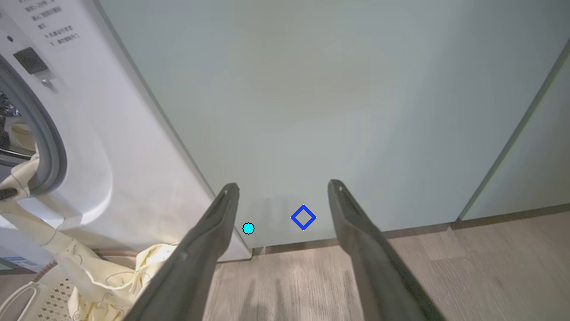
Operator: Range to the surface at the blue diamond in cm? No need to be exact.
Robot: Close to 38 centimeters.
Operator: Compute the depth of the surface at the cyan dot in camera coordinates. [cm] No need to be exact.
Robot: About 39 centimeters.
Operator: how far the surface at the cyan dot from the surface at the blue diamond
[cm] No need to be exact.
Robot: The distance is about 10 centimeters.
